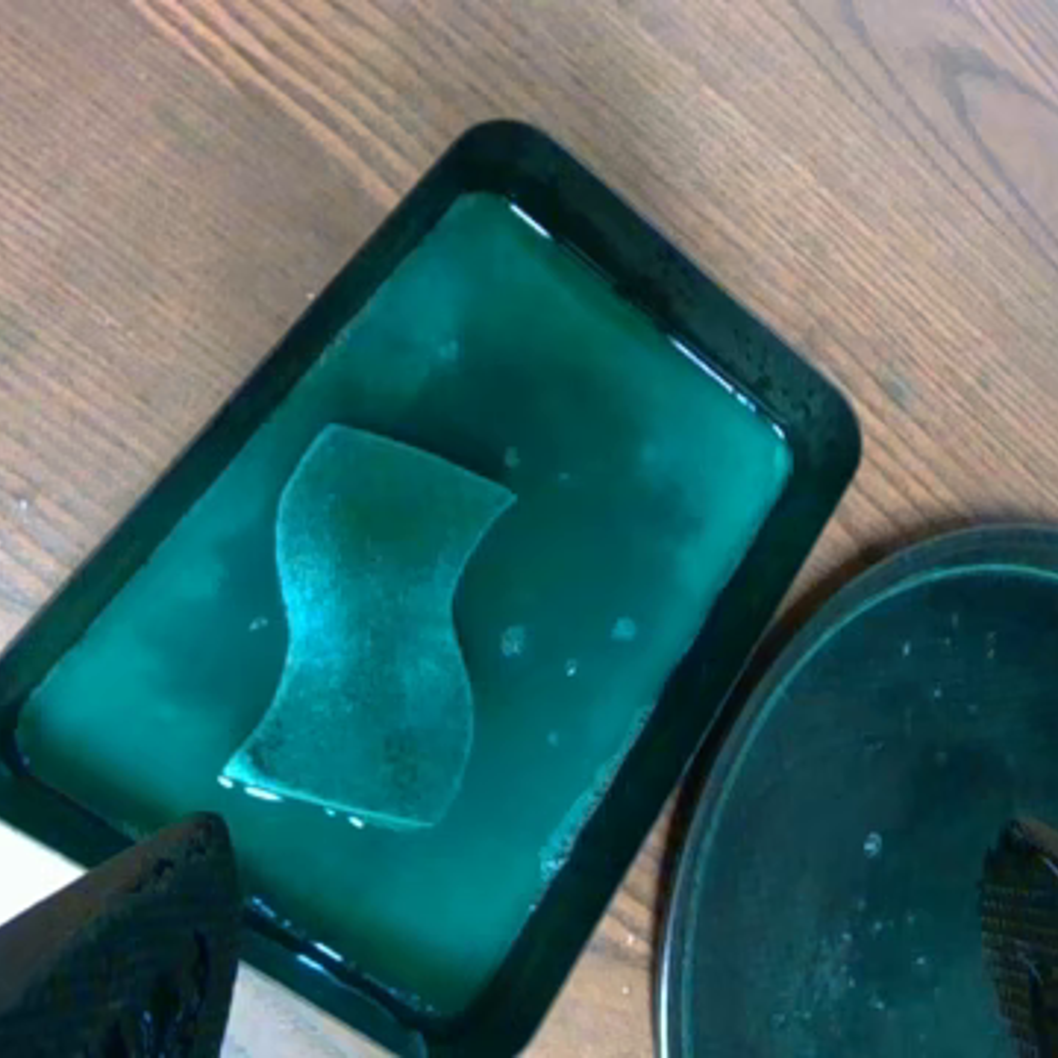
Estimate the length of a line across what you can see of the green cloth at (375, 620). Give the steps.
True size ~ 12.4 cm
Edges: (336, 814), (410, 448)
Apparent size = sqrt((410 - 336)**2 + (814 - 448)**2) = 373 px
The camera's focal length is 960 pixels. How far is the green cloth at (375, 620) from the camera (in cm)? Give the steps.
Depth = focal length * true size / apparent size = 960 * 12.4 / 373 = 31.9 cm
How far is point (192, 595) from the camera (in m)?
0.303
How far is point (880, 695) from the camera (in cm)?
38.8
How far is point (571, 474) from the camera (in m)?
0.358
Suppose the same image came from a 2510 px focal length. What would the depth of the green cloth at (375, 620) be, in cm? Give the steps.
Depth = focal length * true size / apparent size = 2510 * 12.4 / 373 = 83.4 cm
